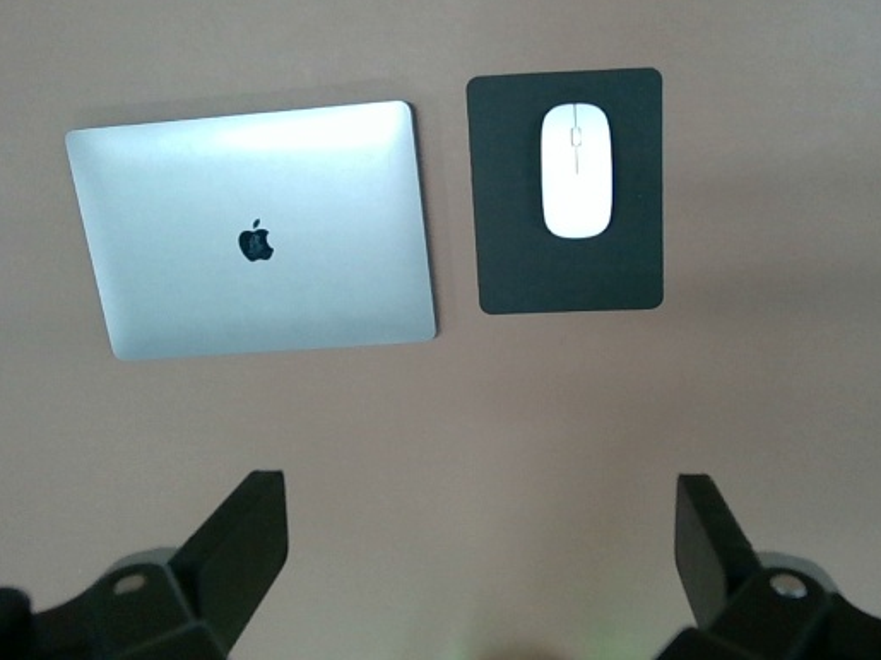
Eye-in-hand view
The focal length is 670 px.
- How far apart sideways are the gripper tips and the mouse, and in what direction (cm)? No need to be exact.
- Right 5 cm
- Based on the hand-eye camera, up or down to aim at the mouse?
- Up
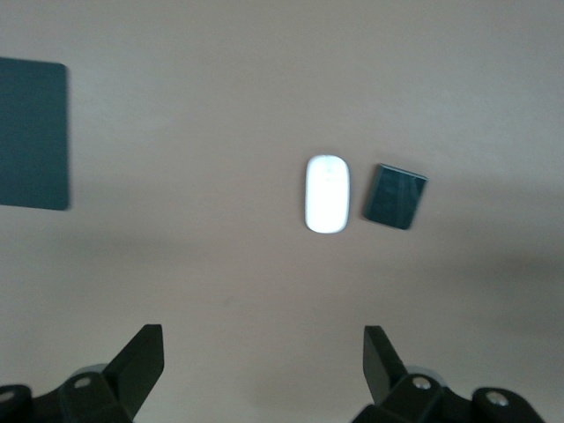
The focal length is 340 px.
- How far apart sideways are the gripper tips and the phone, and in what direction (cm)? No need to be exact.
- Right 17 cm
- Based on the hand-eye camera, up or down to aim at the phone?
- Up
